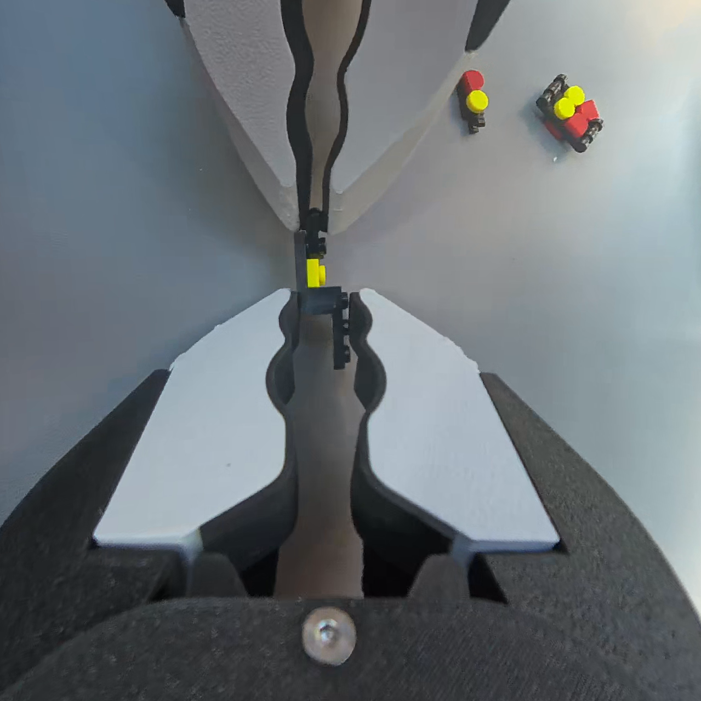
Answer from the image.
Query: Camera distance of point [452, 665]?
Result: ~2.0 inches
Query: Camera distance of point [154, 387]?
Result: ~3.4 inches
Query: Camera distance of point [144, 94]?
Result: ~5.2 inches
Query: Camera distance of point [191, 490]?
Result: ~2.7 inches
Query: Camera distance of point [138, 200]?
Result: ~5.1 inches
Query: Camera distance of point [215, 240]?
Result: ~5.4 inches
